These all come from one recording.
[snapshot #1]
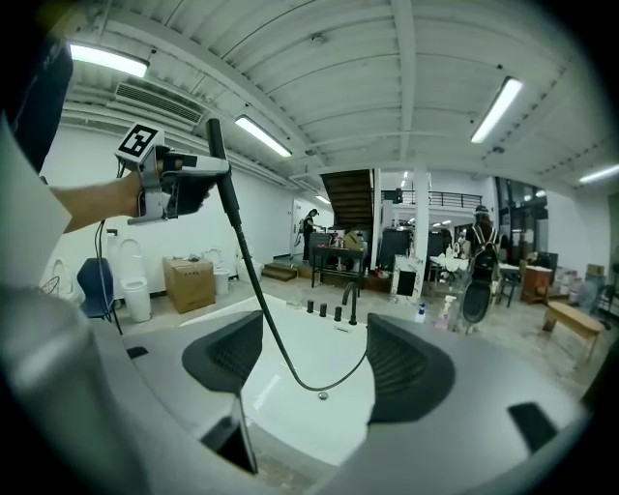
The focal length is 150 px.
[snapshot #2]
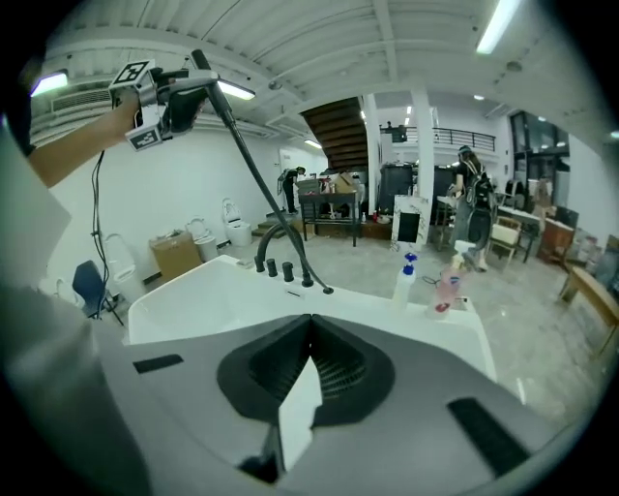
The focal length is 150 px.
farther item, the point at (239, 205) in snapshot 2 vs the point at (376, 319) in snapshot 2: the point at (239, 205) in snapshot 2
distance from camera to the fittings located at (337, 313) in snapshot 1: 0.85 m
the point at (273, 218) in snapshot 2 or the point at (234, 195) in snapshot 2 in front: the point at (234, 195) in snapshot 2
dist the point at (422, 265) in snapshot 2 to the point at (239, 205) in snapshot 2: 3.63 m
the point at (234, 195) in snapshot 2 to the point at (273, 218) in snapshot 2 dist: 1.27 m
